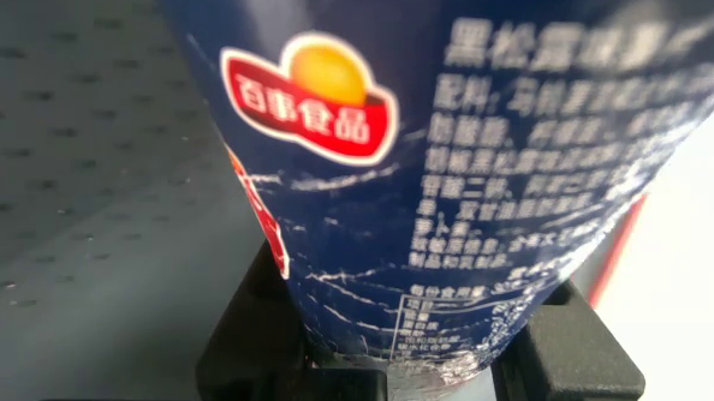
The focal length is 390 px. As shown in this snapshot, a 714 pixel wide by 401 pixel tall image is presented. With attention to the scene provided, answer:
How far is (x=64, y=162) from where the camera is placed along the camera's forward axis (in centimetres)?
23.5

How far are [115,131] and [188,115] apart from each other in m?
0.050

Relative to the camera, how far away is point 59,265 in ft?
0.864

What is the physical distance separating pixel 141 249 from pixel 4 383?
0.111 metres

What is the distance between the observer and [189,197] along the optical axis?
1.063 ft

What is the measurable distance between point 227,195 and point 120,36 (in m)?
0.159

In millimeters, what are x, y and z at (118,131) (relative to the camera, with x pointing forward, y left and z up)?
(252, 153, 44)

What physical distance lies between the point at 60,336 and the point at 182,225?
110mm

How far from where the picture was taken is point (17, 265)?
0.796 ft

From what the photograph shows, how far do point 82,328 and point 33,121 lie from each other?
0.455ft

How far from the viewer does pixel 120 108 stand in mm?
245

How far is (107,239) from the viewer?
0.283 metres

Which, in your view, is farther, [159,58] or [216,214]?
[216,214]

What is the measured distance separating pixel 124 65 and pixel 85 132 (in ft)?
0.153

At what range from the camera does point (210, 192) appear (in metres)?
0.340

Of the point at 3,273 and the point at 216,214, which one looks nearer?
the point at 3,273

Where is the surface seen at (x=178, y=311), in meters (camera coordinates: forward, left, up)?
(0.275, 0.125, -0.078)

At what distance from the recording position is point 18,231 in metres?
0.233

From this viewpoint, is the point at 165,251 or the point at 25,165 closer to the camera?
the point at 25,165

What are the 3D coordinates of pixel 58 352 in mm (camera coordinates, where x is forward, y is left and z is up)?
(255, 195, -99)

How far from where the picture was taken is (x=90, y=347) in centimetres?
25.8
